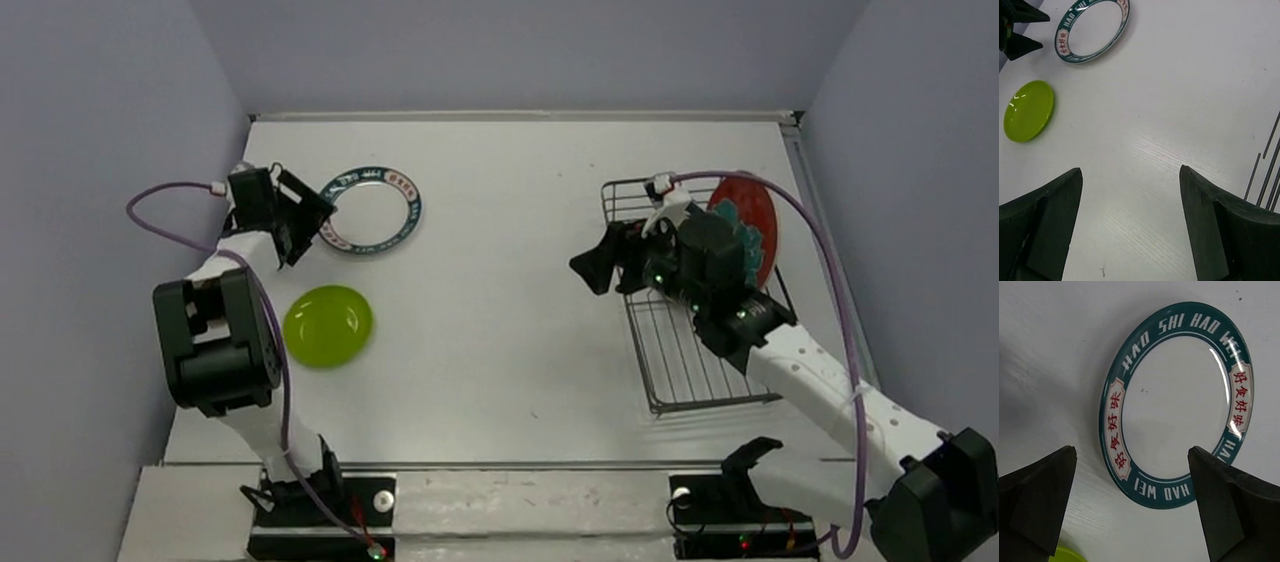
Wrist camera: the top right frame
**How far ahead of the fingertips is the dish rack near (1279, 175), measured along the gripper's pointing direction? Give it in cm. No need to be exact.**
about 7cm

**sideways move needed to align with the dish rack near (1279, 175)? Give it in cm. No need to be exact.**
right: 18cm

